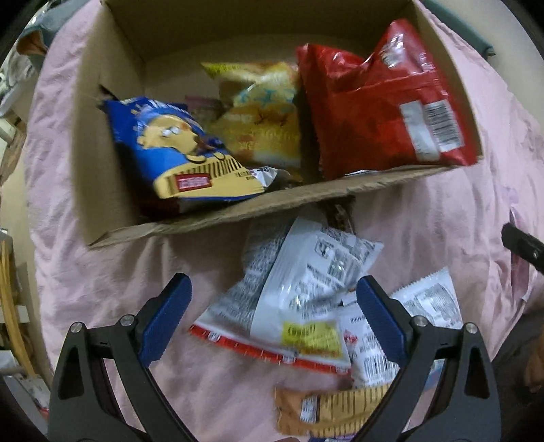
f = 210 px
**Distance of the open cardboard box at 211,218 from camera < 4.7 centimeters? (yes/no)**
no

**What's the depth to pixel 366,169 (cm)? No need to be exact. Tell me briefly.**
12 centimeters from the camera.

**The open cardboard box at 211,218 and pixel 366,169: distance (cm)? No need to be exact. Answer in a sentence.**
They're about 10 centimeters apart.

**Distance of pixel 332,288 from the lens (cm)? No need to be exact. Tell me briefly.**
10 centimeters from the camera.

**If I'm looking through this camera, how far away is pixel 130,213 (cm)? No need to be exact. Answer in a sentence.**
I'd say 11 centimeters.

